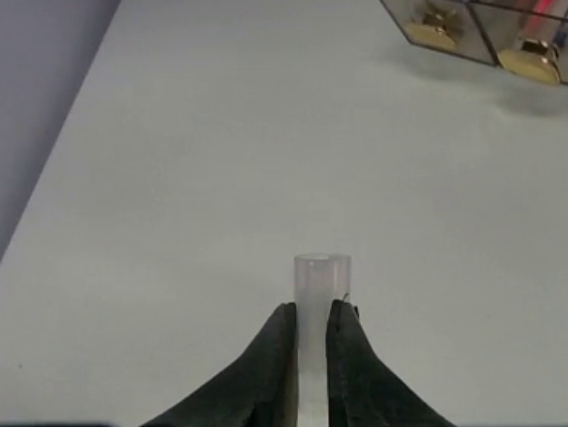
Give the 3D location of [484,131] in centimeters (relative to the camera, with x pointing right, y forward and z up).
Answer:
(13.0, 38.6, 5.3)

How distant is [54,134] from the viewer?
2.316ft

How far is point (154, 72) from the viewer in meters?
0.625

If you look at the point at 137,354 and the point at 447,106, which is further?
the point at 137,354

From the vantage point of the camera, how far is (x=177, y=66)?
23.87 inches

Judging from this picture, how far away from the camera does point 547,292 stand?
1.059ft

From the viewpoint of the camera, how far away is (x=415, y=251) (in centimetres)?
38.0

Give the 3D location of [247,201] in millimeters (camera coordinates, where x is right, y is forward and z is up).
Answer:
(-27, 480, 8)

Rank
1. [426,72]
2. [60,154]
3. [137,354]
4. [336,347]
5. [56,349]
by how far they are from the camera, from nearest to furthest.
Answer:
[336,347] → [426,72] → [137,354] → [56,349] → [60,154]

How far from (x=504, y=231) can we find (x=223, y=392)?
0.296 metres

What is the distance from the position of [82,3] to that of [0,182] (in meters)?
0.222

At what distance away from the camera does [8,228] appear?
2.218 feet

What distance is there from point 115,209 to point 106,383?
16.1 cm

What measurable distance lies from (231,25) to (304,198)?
0.738 feet

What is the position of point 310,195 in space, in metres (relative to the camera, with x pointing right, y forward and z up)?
(0.020, 0.447, 0.013)

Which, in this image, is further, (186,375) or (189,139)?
(189,139)

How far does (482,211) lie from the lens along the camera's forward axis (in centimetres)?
36.4

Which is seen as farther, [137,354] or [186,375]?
[137,354]

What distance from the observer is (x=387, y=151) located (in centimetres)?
42.4

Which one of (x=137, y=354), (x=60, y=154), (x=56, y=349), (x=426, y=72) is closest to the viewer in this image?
(x=426, y=72)

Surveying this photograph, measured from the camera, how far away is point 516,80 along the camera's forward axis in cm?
38.8

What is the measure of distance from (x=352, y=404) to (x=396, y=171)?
1.115 feet
